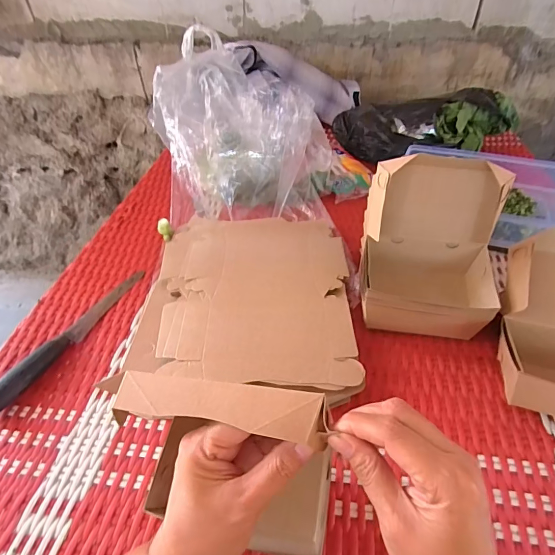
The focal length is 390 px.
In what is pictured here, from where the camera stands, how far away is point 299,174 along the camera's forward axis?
700 mm

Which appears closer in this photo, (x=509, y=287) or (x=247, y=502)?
(x=247, y=502)

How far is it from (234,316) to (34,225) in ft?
4.887

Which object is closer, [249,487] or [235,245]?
[249,487]

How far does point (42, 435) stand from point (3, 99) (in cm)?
133.7

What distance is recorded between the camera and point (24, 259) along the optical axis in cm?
170.5

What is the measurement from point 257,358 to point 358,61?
0.970 m

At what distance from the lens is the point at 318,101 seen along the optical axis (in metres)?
0.910

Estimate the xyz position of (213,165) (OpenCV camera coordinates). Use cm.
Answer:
(-11.2, -19.7, 68.7)

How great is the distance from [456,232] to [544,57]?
919mm

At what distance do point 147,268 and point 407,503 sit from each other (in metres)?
0.487

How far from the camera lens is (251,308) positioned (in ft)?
1.573

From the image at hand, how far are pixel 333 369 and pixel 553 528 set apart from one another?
22.0 cm

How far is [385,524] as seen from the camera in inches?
8.43

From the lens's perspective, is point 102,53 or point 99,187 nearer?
point 102,53

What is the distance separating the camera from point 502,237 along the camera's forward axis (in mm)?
589

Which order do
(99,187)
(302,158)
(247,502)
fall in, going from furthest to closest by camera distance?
(99,187), (302,158), (247,502)

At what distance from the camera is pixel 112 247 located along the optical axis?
2.071 ft

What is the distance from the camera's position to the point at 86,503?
1.142ft

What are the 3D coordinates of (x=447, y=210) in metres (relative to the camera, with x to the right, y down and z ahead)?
(0.195, -0.077, 0.448)

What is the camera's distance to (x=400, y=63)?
1061mm

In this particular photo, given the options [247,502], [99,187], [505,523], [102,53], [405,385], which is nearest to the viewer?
[247,502]

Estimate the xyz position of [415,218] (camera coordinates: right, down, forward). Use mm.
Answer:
(164, -70, 463)
